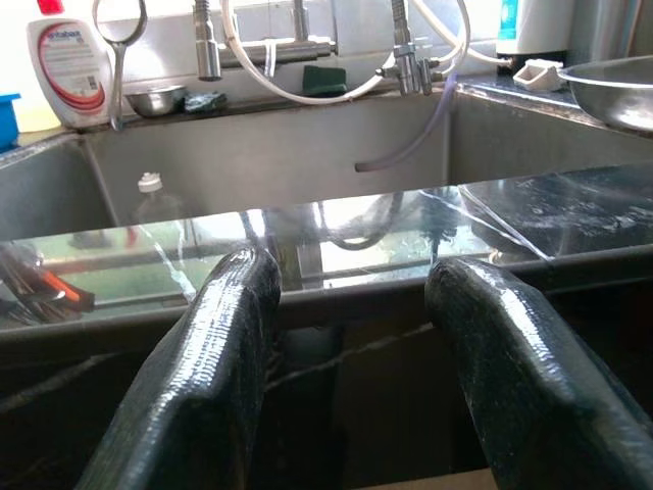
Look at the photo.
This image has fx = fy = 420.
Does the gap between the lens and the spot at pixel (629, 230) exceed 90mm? yes
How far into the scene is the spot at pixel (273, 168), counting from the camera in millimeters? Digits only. 595
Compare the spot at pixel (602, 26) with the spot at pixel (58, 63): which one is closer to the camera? spot at pixel (602, 26)
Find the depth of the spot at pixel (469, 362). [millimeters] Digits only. 79
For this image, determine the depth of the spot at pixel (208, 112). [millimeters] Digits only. 558
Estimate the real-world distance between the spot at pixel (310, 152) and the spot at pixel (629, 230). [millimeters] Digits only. 476
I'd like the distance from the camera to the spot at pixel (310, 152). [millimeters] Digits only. 589
